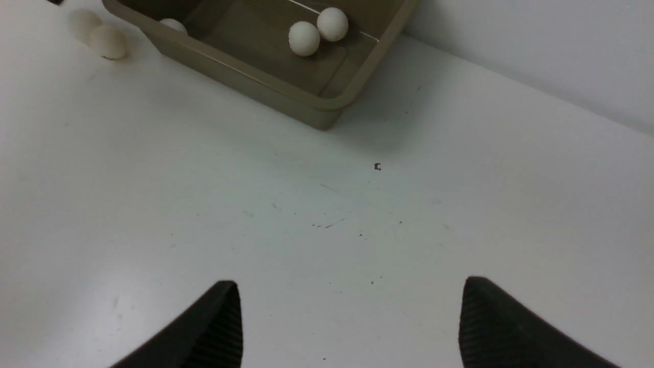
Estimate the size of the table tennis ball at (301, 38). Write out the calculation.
Real size ~ 3.8 cm
Opposite edges: (288, 38), (319, 38)
Apparent size = 319 - 288 = 31 px
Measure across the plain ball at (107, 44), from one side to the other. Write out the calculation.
Real size ~ 3.8 cm
Opposite edges: (100, 55), (117, 30)
Apparent size = sqrt((117 - 100)**2 + (55 - 30)**2) = 30 px
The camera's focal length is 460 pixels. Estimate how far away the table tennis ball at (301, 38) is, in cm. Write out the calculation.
Distance from the camera = focal length * real size / apparent size = 460 * 3.8 / 31 = 56.4 cm
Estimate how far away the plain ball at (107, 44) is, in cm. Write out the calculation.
Distance from the camera = focal length * real size / apparent size = 460 * 3.8 / 30 = 58.3 cm
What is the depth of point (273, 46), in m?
0.598
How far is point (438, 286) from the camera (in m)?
0.470
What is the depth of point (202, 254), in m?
0.472
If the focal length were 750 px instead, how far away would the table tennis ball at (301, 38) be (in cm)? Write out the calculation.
Distance from the camera = focal length * real size / apparent size = 750 * 3.8 / 31 = 91.9 cm
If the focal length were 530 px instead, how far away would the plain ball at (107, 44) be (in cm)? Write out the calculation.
Distance from the camera = focal length * real size / apparent size = 530 * 3.8 / 30 = 67.1 cm
